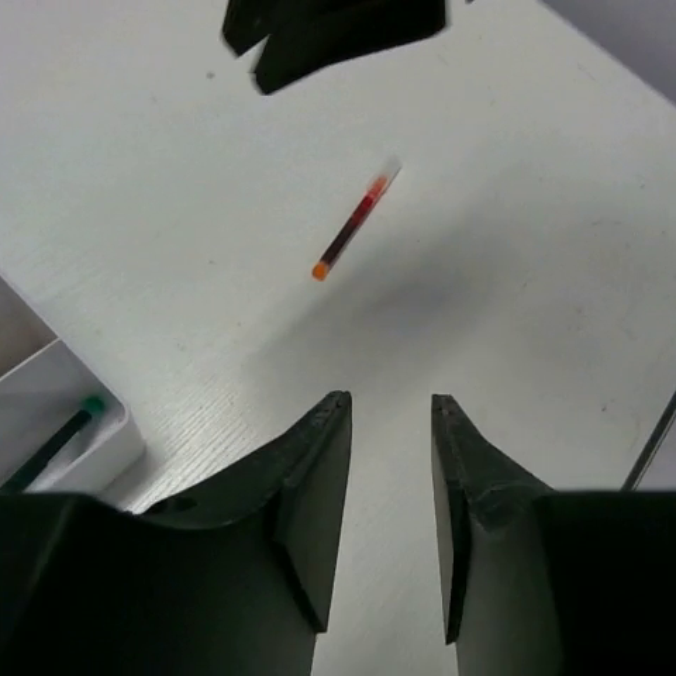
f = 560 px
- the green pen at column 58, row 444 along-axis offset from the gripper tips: 2.5 inches
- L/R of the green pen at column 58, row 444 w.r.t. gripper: left
